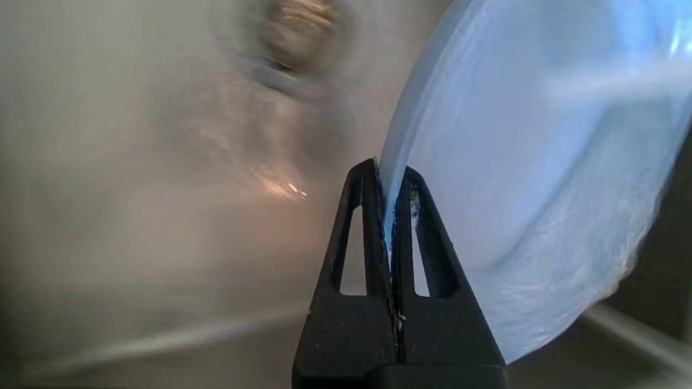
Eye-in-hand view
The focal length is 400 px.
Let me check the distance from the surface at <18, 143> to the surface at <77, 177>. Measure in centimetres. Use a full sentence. The surface at <18, 143> and the surface at <77, 177> sit about 4.2cm from each other.
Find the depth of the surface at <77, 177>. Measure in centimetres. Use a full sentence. Relative to the camera, the surface at <77, 177> sits at a depth of 29.1cm.
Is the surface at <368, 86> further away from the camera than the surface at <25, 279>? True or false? true
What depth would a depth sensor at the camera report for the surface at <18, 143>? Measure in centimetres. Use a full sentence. The surface at <18, 143> is at a depth of 27.4cm.
